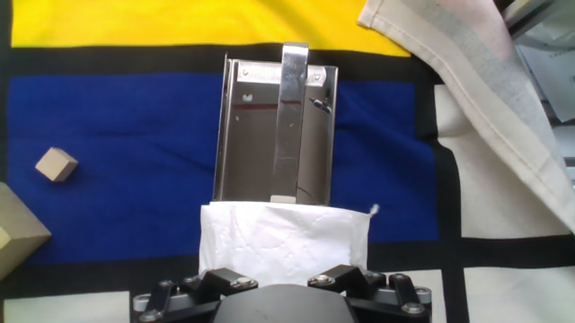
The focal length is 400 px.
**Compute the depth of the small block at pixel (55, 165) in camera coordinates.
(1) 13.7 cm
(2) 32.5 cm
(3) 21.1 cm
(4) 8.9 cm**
2

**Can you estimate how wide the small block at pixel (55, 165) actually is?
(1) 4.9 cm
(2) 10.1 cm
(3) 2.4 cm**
3

